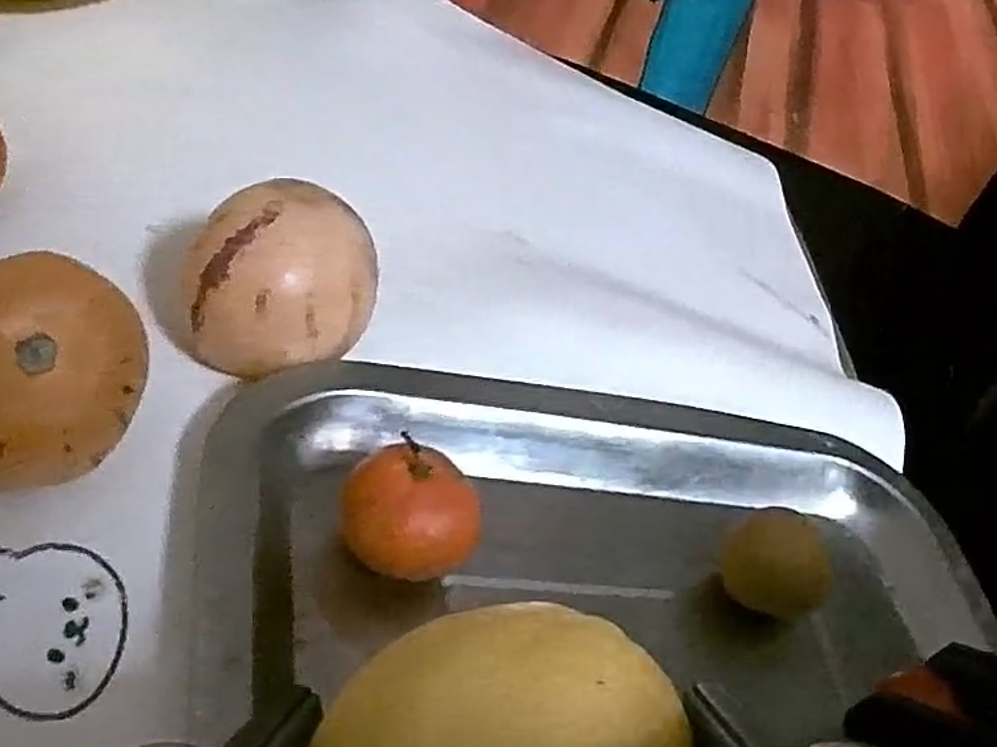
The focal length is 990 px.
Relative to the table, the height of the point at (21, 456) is 1.9 cm.
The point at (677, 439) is 1.7 cm above the table.
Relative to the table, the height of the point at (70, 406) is 2.7 cm.
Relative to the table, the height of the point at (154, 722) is 0.0 cm.
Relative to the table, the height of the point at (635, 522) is 0.0 cm.
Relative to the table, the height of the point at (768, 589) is 1.8 cm.
